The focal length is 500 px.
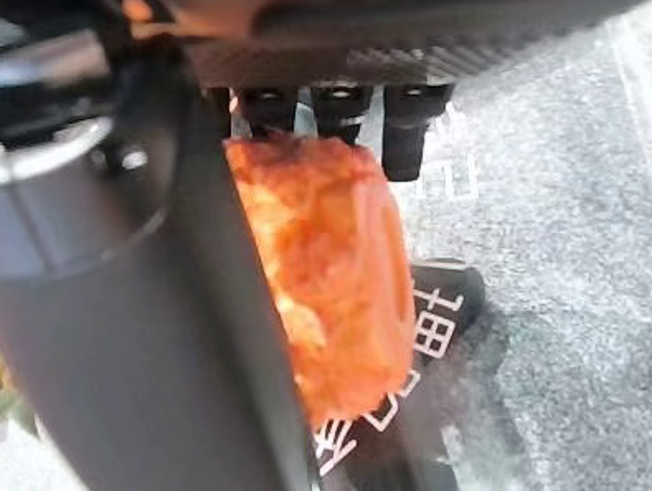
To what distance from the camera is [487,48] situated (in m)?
0.07

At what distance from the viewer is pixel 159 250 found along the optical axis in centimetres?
6.3

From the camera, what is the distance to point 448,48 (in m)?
0.07

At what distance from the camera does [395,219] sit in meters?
0.12

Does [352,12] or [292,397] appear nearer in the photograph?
[352,12]

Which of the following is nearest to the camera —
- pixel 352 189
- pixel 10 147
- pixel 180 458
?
pixel 10 147

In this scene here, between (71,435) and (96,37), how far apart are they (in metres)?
0.06

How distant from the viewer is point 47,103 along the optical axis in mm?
55

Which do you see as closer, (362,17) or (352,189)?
(362,17)

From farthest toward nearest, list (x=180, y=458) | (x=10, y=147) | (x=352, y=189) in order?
(x=352, y=189) → (x=180, y=458) → (x=10, y=147)

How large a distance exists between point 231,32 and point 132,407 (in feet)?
0.18

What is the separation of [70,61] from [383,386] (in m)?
0.09

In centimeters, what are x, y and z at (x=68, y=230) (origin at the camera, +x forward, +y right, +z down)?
(5.6, -3.1, -0.2)

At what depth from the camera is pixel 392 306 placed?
11.5 cm

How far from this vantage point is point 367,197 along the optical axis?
0.366ft

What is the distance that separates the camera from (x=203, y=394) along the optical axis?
3.00 inches

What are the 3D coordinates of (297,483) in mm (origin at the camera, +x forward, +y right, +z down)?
(98, -6, 46)

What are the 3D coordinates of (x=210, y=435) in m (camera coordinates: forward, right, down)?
(0.080, -0.019, 0.031)

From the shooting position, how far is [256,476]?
89 millimetres
